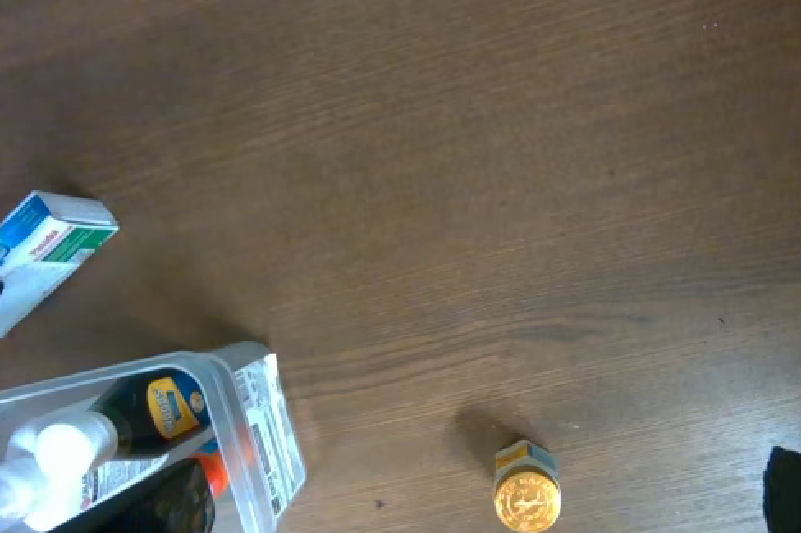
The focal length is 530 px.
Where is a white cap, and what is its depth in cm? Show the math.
Position in the image: (74, 448)
Edges: (61, 415), (88, 470)
Size in pixels = sqrt((88 - 61)^2 + (470 - 415)^2) = 61 px
Real size ≈ 3.0 cm
Depth = focal length * real size / size in pixels = 530 * 3.0 / 61 = 26.1 cm
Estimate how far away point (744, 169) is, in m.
0.338
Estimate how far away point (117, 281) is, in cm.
36.9
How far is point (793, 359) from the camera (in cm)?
34.8
